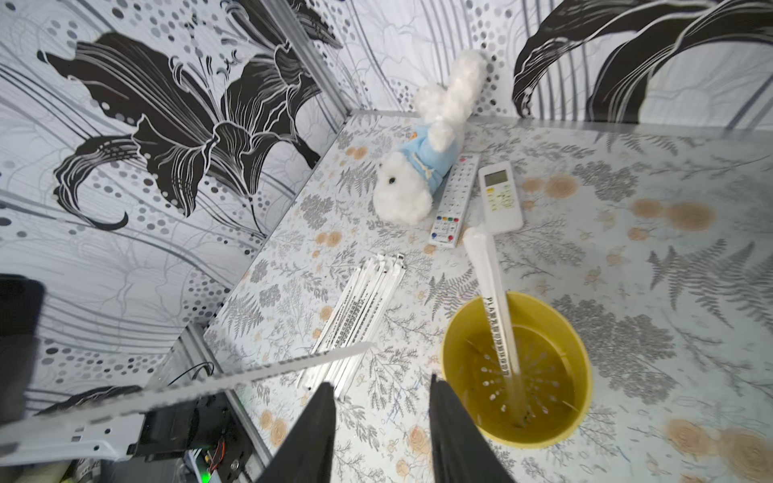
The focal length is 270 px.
depth of the long remote at [447, 227]
I need it in centimetres. Digits only.
47.1
How far does the hand have to reach forward to get level with the soft toy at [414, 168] in centimetres? Digits only.
41.2
After a 37 centimetres push forward along its pointing axis, is the end effector still shy of the yellow cup?
No.
